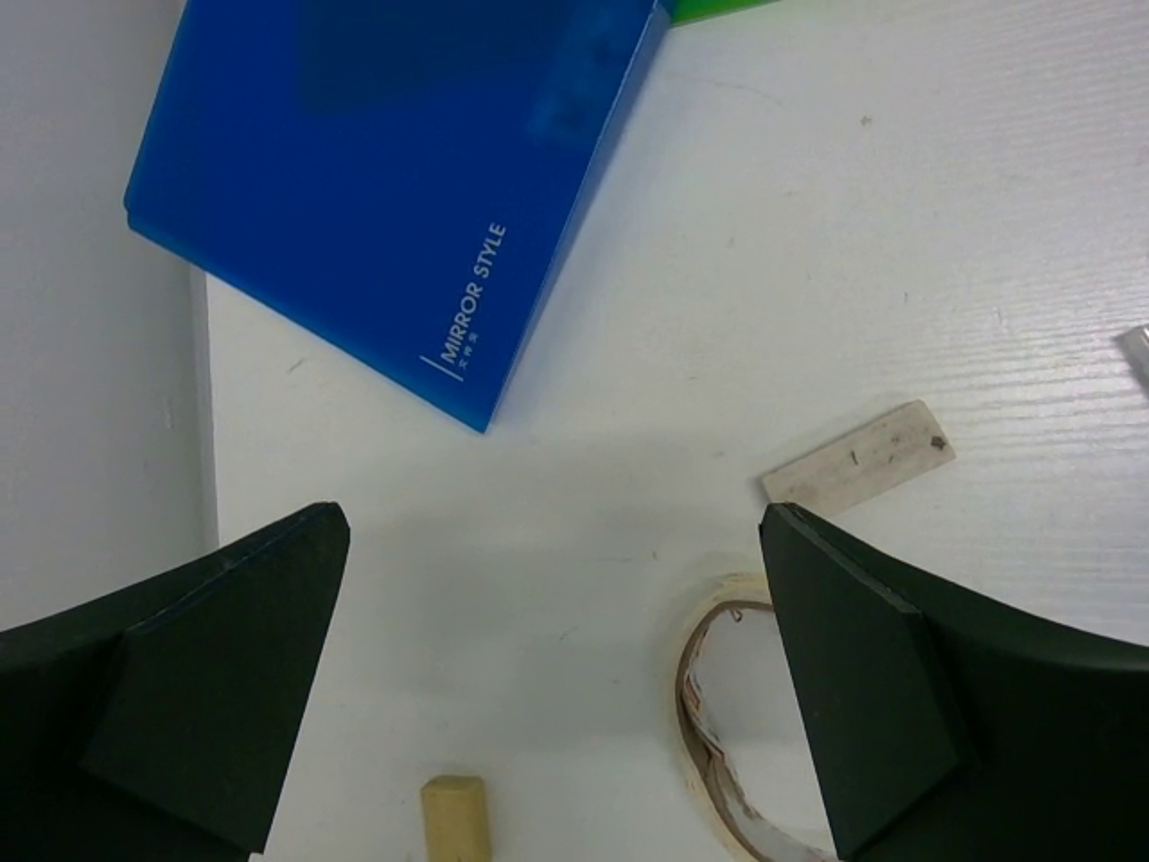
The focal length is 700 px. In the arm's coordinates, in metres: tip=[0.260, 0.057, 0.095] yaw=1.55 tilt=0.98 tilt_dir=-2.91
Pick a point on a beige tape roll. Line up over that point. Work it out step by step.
Beige tape roll: pixel (744, 593)
Going straight down, the gripper lands at: (666, 499)
Offset right in the picture: about 0.026 m
Offset up in the picture: about -0.031 m
Picture right, in the arm's axes = (cos(yaw), sin(yaw)) = (cos(1.55), sin(1.55)) = (0.021, 1.000)
Picture up, in the arm's axes = (-sin(yaw), cos(yaw)) = (-1.000, 0.021)
Move = offset right * picture right + offset up * picture up = 0.026 * (0.021, 1.000) + (-0.031) * (-1.000, 0.021) = (0.032, 0.025) m
Goal = tip + move = (0.260, 0.057) + (0.032, 0.025) = (0.292, 0.082) m
Distance to move = sqrt(0.032^2 + 0.025^2) = 0.041 m
Lined up already (within 0.02 m)? 0.041 >= 0.02, so no
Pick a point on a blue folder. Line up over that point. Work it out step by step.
Blue folder: pixel (381, 166)
Going straight down, the gripper lands at: (666, 499)
Offset right in the picture: about -0.110 m
Offset up in the picture: about 0.131 m
Picture right, in the arm's axes = (cos(yaw), sin(yaw)) = (cos(1.55), sin(1.55)) = (0.021, 1.000)
Picture up, in the arm's axes = (-sin(yaw), cos(yaw)) = (-1.000, 0.021)
Move = offset right * picture right + offset up * picture up = -0.110 * (0.021, 1.000) + 0.131 * (-1.000, 0.021) = (-0.133, -0.107) m
Goal = tip + move = (0.260, 0.057) + (-0.133, -0.107) = (0.127, -0.050) m
Distance to move = sqrt((-0.133)^2 + (-0.107)^2) = 0.171 m
Lined up already (within 0.02 m)? 0.171 >= 0.02, so no
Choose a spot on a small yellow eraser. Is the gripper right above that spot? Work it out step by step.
Small yellow eraser: pixel (456, 825)
Going straight down, the gripper lands at: (666, 499)
Offset right in the picture: about -0.078 m
Offset up in the picture: about -0.122 m
Picture right, in the arm's axes = (cos(yaw), sin(yaw)) = (cos(1.55), sin(1.55)) = (0.021, 1.000)
Picture up, in the arm's axes = (-sin(yaw), cos(yaw)) = (-1.000, 0.021)
Move = offset right * picture right + offset up * picture up = -0.078 * (0.021, 1.000) + (-0.122) * (-1.000, 0.021) = (0.120, -0.081) m
Goal = tip + move = (0.260, 0.057) + (0.120, -0.081) = (0.380, -0.024) m
Distance to move = sqrt(0.120^2 + (-0.081)^2) = 0.145 m
Lined up (within 0.02 m)? 0.145 >= 0.02, so no
